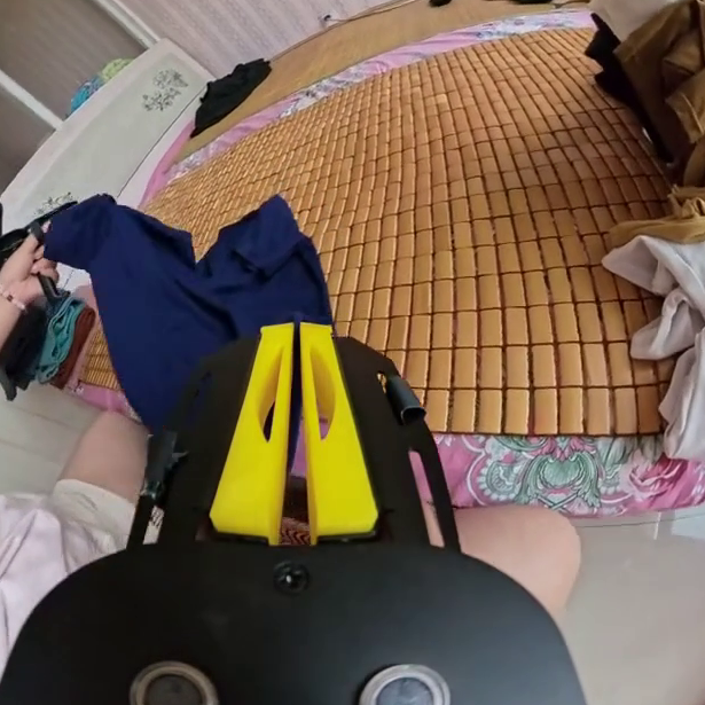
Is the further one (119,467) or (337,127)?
(337,127)

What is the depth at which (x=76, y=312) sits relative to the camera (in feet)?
2.247

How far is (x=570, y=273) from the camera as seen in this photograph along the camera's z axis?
28.8 centimetres

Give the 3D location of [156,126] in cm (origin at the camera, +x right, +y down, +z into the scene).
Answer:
(-96.3, -115.9, 118.8)

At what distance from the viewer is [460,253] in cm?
35.4

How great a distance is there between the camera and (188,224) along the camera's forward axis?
2.483 feet

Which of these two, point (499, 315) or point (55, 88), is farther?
point (55, 88)

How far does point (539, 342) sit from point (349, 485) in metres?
0.280

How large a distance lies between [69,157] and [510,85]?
161.1cm

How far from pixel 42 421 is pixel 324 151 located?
153.4cm

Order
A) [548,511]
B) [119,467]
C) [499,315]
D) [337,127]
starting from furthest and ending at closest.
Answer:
1. [337,127]
2. [119,467]
3. [499,315]
4. [548,511]

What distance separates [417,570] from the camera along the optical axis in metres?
0.050

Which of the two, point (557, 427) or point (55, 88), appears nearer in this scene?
point (557, 427)

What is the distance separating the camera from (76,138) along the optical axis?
87.4cm

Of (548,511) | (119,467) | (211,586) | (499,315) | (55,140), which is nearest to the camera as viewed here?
(211,586)

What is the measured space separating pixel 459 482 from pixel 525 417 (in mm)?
83

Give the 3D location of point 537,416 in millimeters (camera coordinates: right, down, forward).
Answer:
(163, 57, 261)

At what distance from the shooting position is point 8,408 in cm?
82.7

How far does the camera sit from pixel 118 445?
0.490 metres

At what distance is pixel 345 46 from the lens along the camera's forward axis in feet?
2.899

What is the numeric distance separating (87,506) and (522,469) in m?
0.537

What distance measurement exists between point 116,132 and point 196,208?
944 mm

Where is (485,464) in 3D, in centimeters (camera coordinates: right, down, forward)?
(12.2, 10.1, 27.5)
